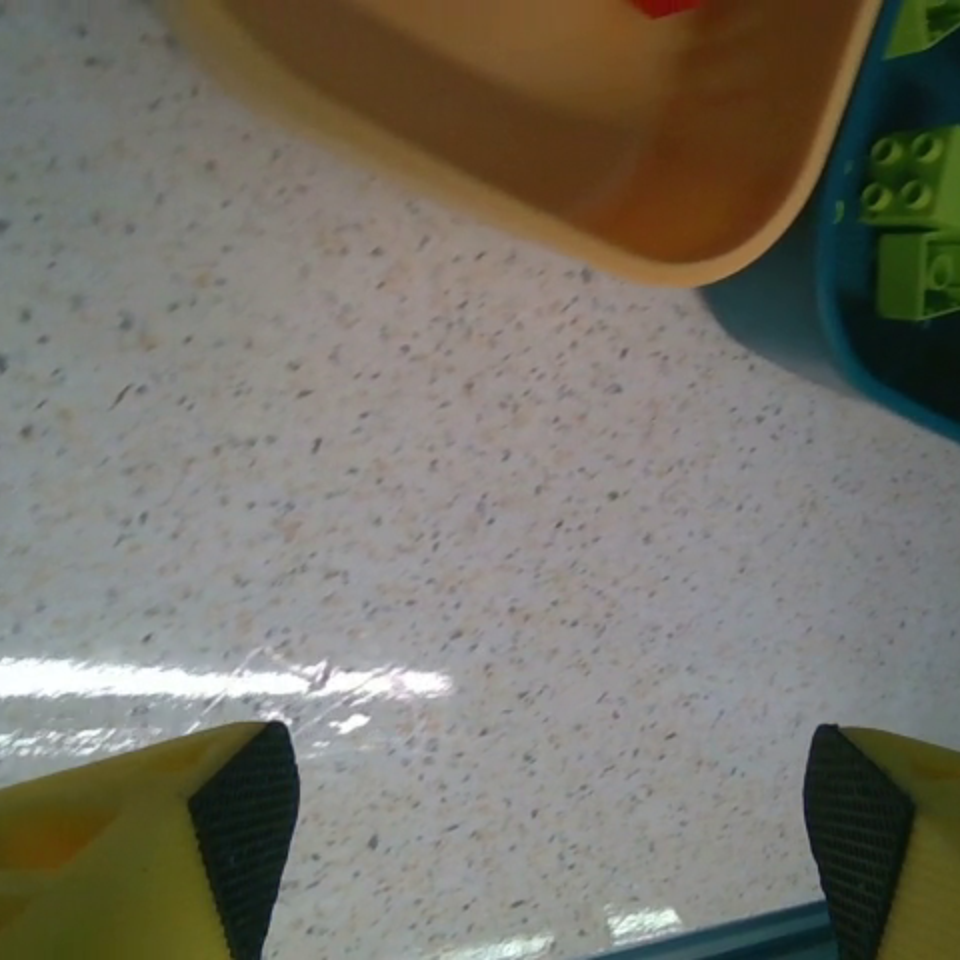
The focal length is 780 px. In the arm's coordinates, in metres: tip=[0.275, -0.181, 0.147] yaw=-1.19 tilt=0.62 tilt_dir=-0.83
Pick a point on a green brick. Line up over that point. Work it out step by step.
Green brick: at (925, 171)
Where the gripper would land: (262, 496)
Gap right in the picture ≈ 0.229 m
Gap up in the picture ≈ 0.091 m
Picture right, in the arm's axes = (cos(yaw), sin(yaw)) = (cos(-1.19), sin(-1.19)) = (0.372, -0.928)
Picture up, in the arm's axes = (-sin(yaw), cos(yaw)) = (0.928, 0.372)
Move = gap right × picture right + gap up × picture up = 0.229 × (0.372, -0.928) + 0.091 × (0.928, 0.372) = (0.170, -0.179) m
New position = tip + move = (0.275, -0.181) + (0.170, -0.179) = (0.445, -0.360) m
Length of the move = √(0.170² + (-0.179)²) = 0.247 m
Lined up before moving (within 0.02 m)? 0.247 ≥ 0.02, so no
